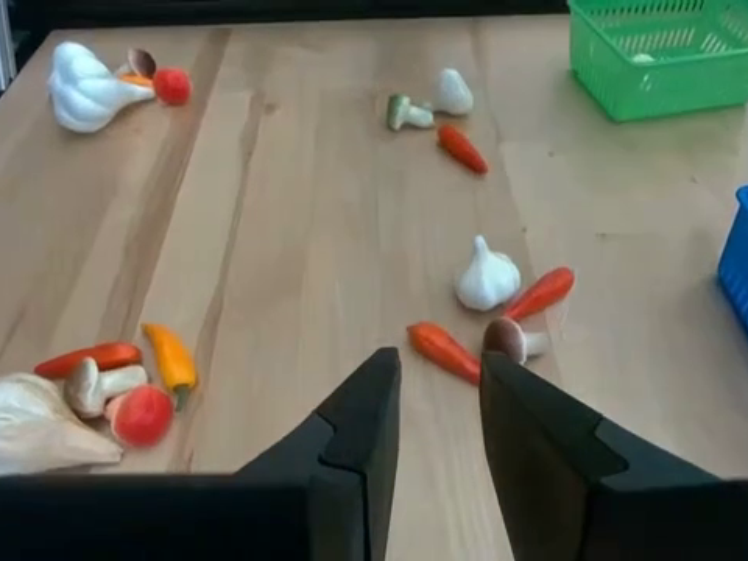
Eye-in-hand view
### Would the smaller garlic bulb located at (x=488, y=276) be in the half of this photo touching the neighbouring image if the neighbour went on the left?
no

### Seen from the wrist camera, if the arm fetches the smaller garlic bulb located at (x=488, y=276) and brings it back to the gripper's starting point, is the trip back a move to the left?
yes

